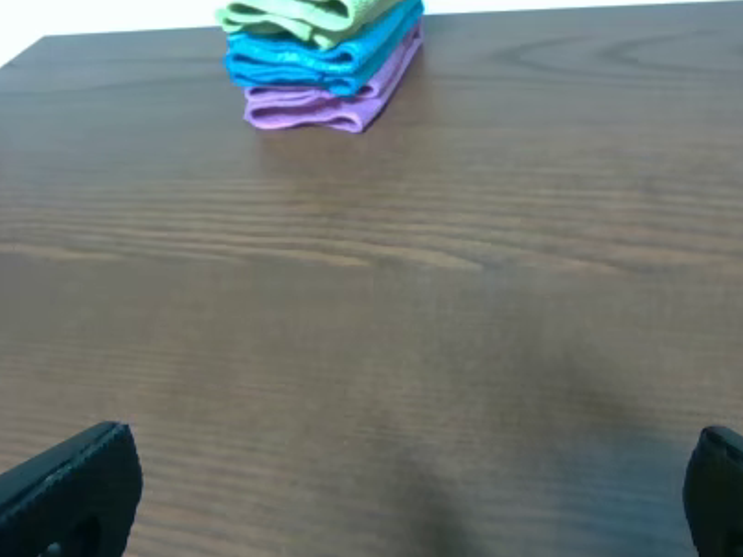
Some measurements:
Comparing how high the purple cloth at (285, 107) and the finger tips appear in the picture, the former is higher.
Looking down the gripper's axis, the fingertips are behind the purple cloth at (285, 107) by 37.9 cm.
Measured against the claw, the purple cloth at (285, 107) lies left.
